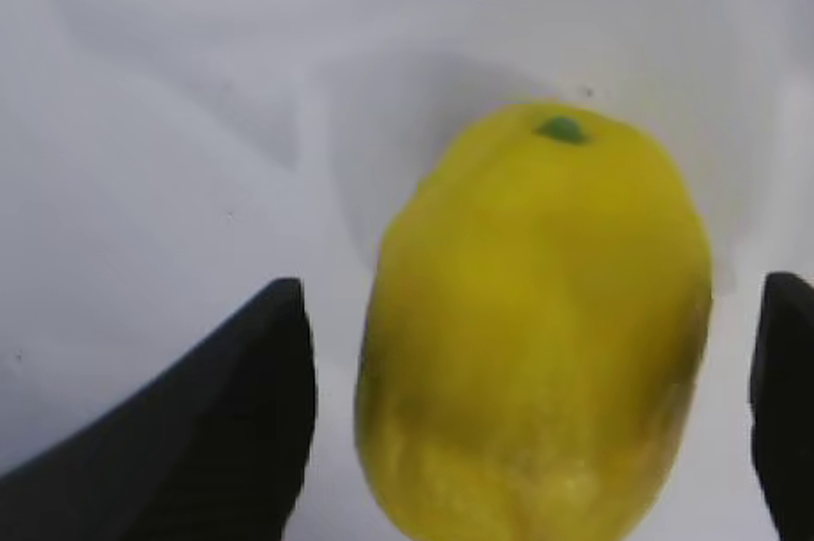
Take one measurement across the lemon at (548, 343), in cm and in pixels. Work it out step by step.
Actual span ≈ 4.5 cm
Endpoints: (372, 299), (696, 380)
Apparent span = √((696 − 372)² + (380 − 299)²) = 334 px
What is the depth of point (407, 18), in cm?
14.5
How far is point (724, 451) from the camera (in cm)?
15.4
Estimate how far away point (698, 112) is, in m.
0.135
